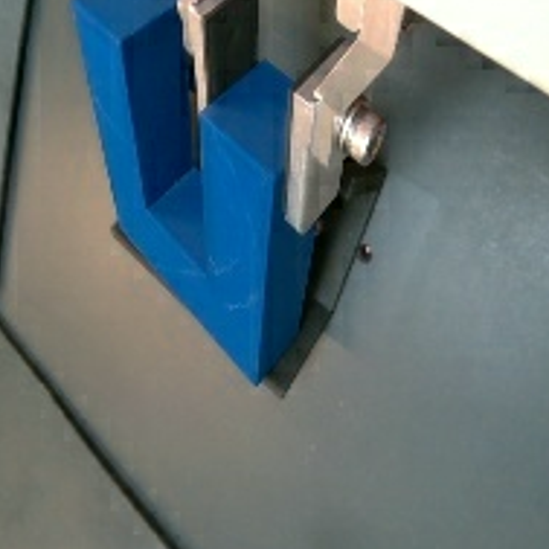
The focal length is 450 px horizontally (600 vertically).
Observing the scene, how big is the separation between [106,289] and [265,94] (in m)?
0.209

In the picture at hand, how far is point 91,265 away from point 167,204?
0.481 feet

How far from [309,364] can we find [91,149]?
0.600 ft

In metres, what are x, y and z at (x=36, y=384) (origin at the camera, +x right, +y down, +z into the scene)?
(-0.193, 0.067, 0.354)

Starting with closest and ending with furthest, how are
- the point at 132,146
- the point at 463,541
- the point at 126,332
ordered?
the point at 132,146
the point at 463,541
the point at 126,332

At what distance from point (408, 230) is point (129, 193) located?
0.126 m

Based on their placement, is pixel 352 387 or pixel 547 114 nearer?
pixel 547 114

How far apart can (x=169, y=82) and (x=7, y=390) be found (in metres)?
0.280

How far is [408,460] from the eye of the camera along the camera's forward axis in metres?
0.226

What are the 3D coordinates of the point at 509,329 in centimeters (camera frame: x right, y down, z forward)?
(9.8, 1.7, 19.7)

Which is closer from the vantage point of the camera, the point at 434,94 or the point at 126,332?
the point at 434,94

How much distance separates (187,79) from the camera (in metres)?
0.181

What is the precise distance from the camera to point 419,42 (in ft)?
0.643

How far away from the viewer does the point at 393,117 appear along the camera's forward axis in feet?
0.675

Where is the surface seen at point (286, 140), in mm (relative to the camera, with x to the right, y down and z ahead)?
(3, -30, 133)

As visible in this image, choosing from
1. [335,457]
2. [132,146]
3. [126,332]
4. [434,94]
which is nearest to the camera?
[132,146]

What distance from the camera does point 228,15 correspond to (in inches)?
5.12

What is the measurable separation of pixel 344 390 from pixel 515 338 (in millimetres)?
80

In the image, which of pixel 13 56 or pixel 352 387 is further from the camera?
pixel 13 56

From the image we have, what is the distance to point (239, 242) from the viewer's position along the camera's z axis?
15.5 cm

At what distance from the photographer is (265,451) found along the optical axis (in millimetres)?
266

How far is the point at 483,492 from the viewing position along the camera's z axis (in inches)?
8.33

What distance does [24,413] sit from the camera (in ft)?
1.133
